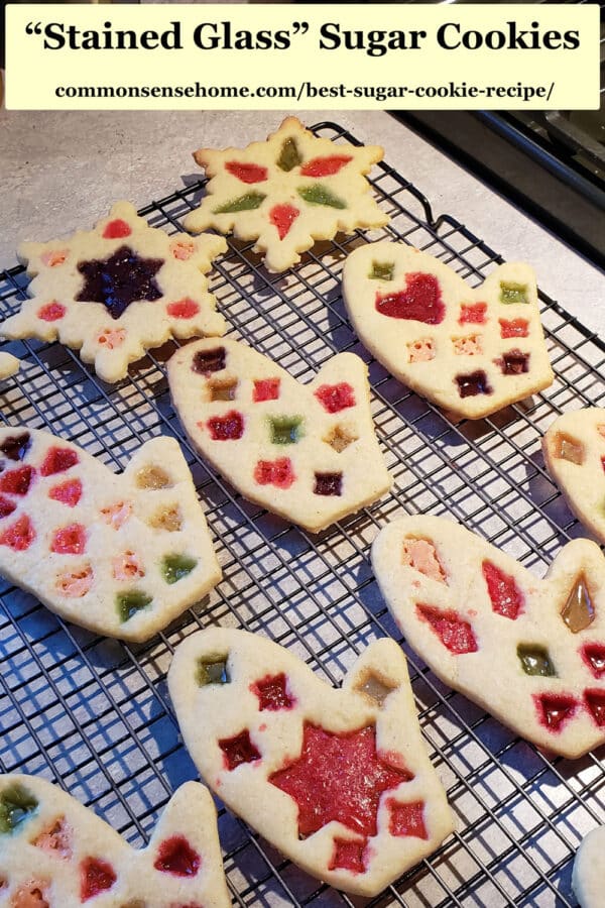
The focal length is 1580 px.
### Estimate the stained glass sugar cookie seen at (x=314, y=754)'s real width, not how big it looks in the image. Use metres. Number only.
0.071

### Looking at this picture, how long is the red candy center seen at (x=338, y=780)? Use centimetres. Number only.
4.3

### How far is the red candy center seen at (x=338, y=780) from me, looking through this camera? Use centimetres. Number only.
48.5

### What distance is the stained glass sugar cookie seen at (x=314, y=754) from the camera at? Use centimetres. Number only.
48.9

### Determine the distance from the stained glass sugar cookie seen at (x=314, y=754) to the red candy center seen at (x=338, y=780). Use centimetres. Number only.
1.1

